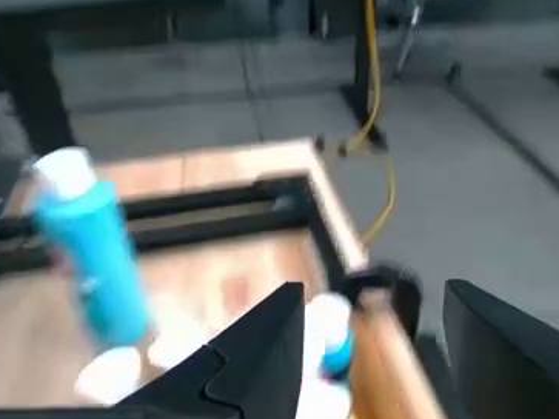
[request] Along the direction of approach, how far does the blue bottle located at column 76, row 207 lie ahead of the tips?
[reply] Approx. 20.8 centimetres.
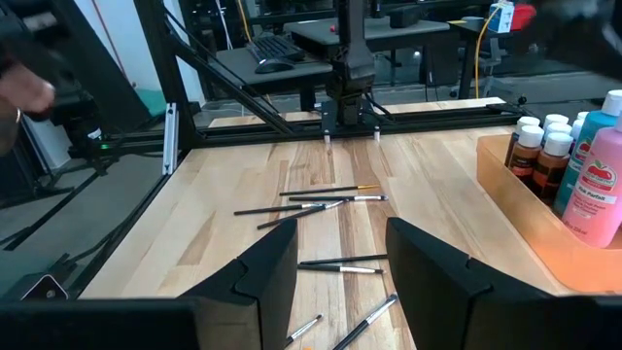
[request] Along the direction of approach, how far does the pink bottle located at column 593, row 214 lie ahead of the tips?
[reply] Approx. 21.4 centimetres.
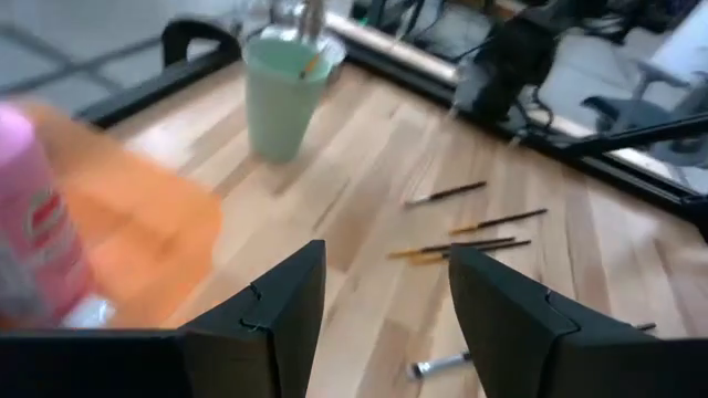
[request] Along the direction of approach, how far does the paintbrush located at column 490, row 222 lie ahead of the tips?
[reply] Approx. 28.5 centimetres.
